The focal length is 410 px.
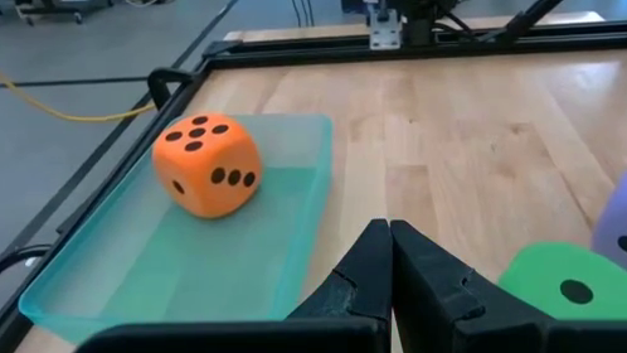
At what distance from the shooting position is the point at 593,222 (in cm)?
35.1

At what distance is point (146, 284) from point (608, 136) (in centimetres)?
51.1

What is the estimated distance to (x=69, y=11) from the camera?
3891mm

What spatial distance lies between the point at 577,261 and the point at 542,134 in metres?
0.273

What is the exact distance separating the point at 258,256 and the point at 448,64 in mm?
435

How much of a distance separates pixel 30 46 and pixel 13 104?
3.585 ft

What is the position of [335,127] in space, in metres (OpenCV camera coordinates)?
(0.030, -0.063, 0.530)

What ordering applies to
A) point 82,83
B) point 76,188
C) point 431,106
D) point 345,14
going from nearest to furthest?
point 431,106
point 76,188
point 82,83
point 345,14

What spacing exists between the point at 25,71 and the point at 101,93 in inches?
34.20

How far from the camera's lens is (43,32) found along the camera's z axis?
12.147ft

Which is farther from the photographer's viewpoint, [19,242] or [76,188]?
[76,188]

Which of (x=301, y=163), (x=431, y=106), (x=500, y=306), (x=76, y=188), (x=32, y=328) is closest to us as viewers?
(x=500, y=306)

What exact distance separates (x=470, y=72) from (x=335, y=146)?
10.32 inches

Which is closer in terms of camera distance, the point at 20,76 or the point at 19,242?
the point at 19,242

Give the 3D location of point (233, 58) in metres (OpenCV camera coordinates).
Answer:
(-0.135, -0.202, 0.707)

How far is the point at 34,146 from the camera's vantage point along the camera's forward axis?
2.232 m

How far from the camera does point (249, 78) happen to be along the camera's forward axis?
2.211 ft

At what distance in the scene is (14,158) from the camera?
2.166m

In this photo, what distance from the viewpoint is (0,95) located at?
2.761 m

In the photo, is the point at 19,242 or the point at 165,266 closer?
the point at 165,266

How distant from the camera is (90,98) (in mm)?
2599

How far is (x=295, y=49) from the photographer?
2.383 feet

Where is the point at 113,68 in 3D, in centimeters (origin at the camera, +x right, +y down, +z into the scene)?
(-136.6, -74.5, 290.6)
